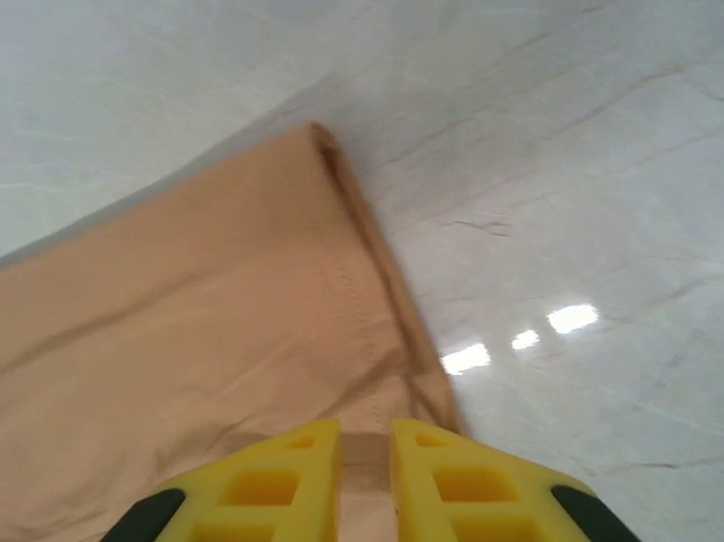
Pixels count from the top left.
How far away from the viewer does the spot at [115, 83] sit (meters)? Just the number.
0.140
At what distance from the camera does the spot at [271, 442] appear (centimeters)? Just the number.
7.8
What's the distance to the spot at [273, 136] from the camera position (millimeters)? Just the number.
141
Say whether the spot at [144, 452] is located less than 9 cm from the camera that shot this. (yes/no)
No.
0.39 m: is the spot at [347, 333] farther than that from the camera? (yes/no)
No.
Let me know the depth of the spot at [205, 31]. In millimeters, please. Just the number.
134
